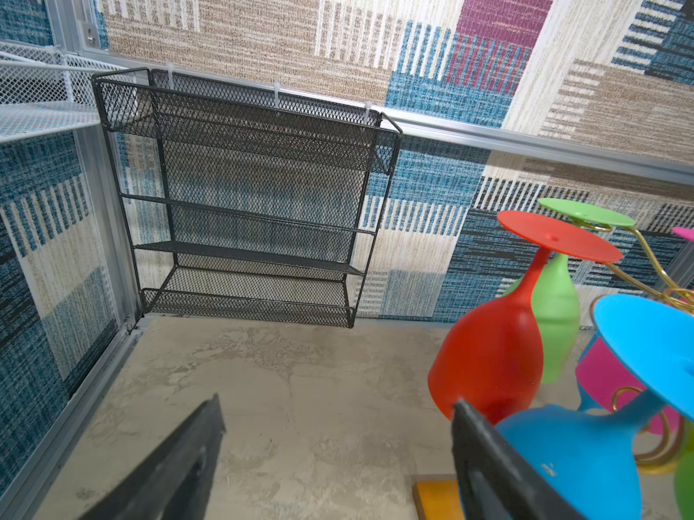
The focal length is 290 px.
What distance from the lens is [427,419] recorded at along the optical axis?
18.46 inches

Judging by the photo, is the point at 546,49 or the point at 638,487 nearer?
the point at 638,487

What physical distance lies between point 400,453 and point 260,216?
39.5 cm

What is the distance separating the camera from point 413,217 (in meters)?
0.580

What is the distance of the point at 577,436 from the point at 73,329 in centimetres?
60.2

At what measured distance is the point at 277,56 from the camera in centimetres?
41.2

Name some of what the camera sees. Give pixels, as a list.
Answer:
- blue glass (567, 455)

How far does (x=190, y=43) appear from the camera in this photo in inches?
15.30

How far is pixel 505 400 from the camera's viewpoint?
0.811ft

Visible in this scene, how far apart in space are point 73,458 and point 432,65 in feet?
2.243

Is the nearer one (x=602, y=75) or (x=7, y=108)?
(x=7, y=108)

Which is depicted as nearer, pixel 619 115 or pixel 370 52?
pixel 370 52

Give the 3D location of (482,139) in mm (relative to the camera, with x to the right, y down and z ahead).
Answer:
(218, -184, 474)

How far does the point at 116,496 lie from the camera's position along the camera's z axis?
0.197ft

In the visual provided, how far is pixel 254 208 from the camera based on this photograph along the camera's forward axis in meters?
0.516

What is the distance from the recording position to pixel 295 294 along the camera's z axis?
1.818 feet

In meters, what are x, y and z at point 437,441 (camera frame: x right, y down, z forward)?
(0.131, 0.250, 0.442)

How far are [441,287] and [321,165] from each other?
1.234 feet
